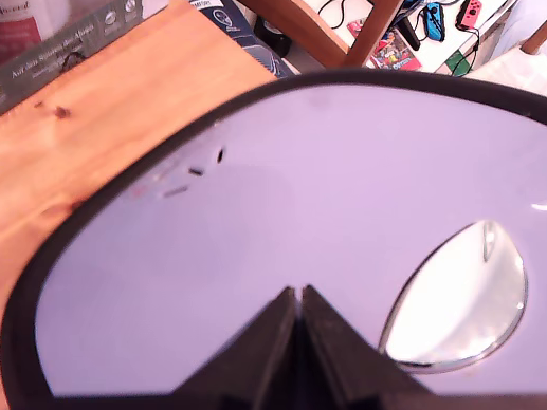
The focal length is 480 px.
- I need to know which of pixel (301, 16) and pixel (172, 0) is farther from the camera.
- pixel (301, 16)
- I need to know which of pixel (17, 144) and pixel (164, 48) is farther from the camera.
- pixel (164, 48)
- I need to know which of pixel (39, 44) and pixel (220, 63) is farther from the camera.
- pixel (220, 63)
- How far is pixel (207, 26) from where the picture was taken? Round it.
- about 55 cm
